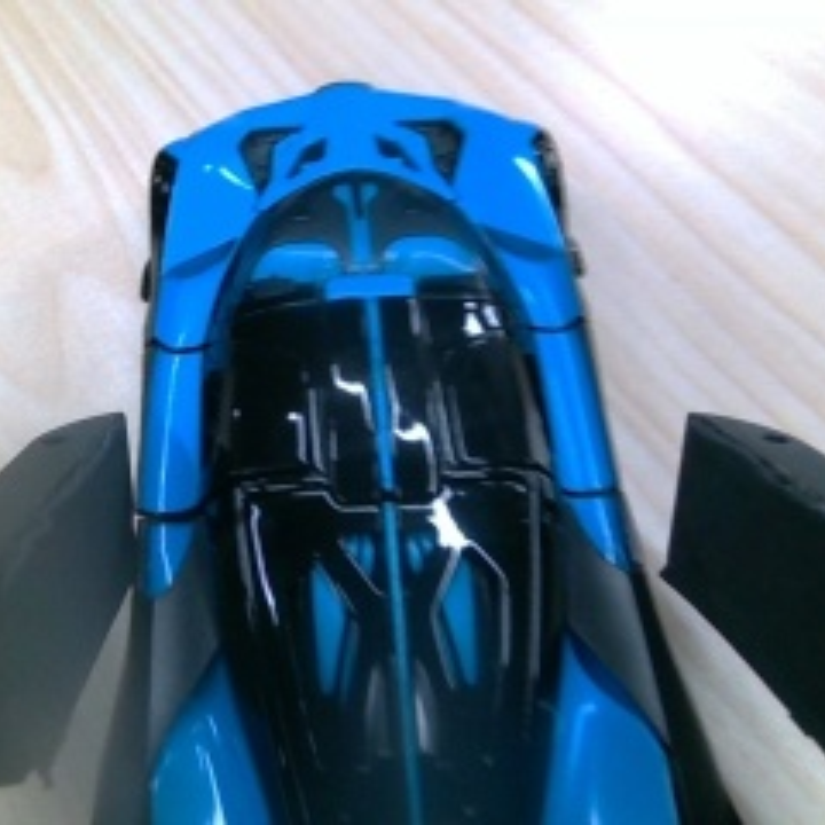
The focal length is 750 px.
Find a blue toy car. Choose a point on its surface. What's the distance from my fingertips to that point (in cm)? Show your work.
Where the fingertips would meet: at (394, 469), depth ~ 11.2 cm
Blue toy car: at (393, 582), depth ~ 8.1 cm
Forward = object depth - fingertip depth = 8.1 - 11.2 = -3.1 cm
Right of the fingertips ~ -0.3 cm
Down from the fingertips ~ 1.0 cm
Total distance = sqrt(forward**2 + right**2 + down**2) = sqrt((-3.1)**2 + (-0.3)**2 + 1.0**2) = 3.3 cm
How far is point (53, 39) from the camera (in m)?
0.173
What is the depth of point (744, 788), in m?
0.099
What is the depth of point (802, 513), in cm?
7.0
